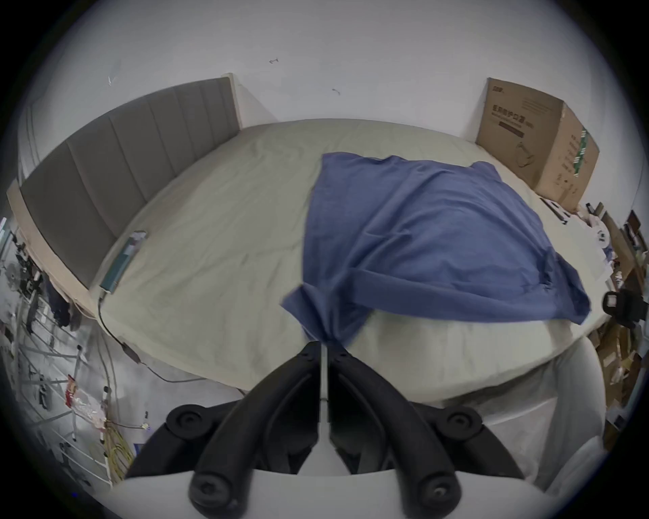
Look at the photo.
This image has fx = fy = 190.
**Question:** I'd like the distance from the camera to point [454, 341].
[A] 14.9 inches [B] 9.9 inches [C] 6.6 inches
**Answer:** [C] 6.6 inches

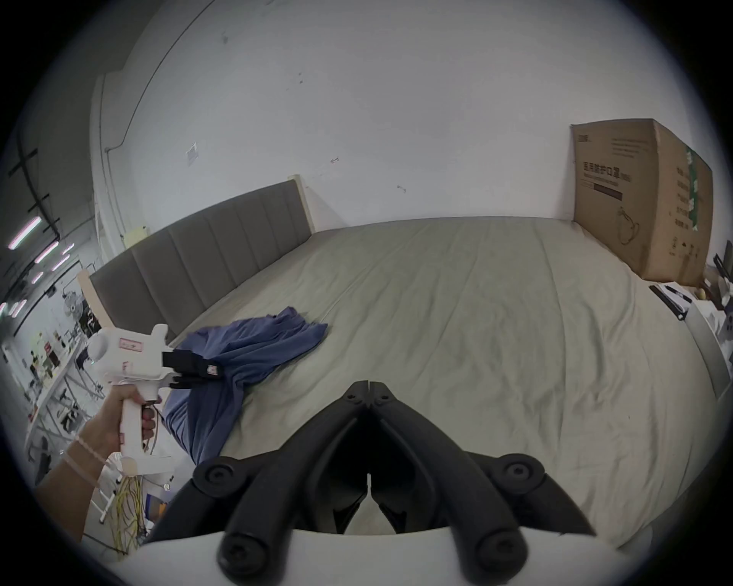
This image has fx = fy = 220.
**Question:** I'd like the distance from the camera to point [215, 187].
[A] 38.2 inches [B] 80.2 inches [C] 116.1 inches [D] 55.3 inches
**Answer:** [D] 55.3 inches

